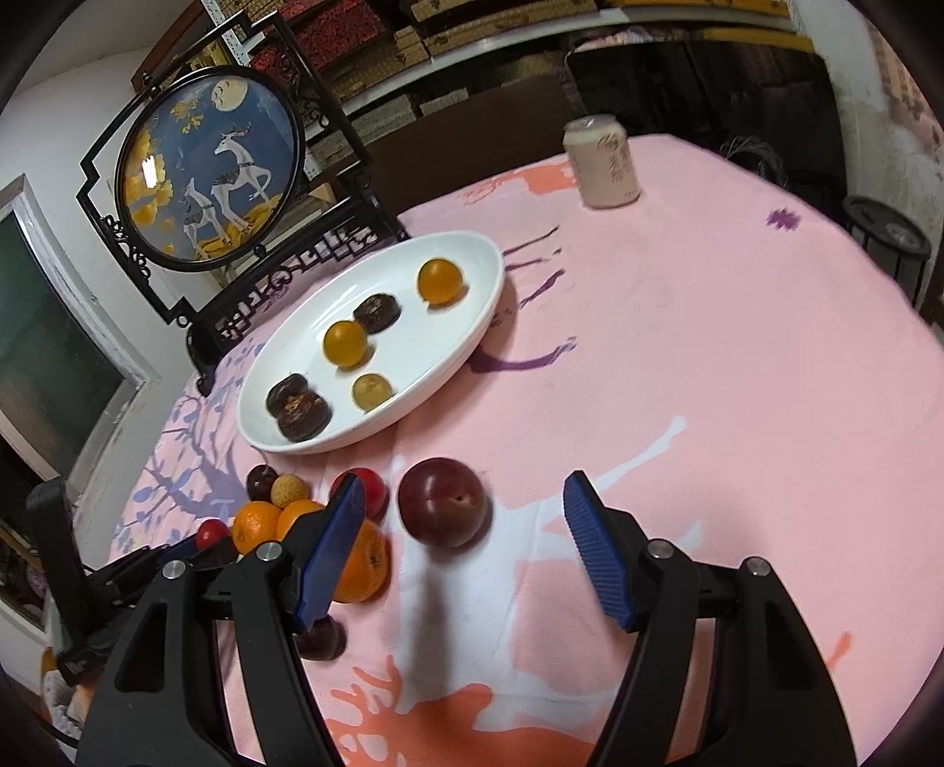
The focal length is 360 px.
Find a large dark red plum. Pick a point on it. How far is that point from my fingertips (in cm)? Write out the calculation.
Where the fingertips would meet: at (470, 485), depth ~ 12.9 cm
Large dark red plum: at (443, 502), depth ~ 14.1 cm
Forward = object depth - fingertip depth = 14.1 - 12.9 = 1.2 cm
Right of the fingertips ~ -1.1 cm
Down from the fingertips ~ 1.1 cm
Straight-line distance = sqrt(forward**2 + right**2 + down**2) = sqrt(1.2**2 + (-1.1)**2 + 1.1**2) = 2.0 cm
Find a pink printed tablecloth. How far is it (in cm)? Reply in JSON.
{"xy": [708, 354], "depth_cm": 16.1}
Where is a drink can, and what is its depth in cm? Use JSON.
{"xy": [602, 163], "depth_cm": 27.9}
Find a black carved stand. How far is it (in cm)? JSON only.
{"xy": [206, 177], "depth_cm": 34.2}
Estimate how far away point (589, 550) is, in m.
0.09
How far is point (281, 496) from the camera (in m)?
0.20
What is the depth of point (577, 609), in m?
0.12
